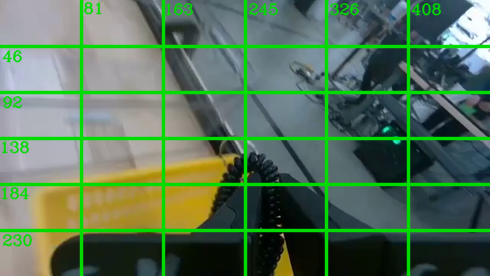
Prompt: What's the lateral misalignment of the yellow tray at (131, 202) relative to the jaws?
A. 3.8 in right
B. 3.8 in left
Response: B.

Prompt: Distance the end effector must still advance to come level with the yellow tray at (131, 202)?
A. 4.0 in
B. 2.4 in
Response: B.

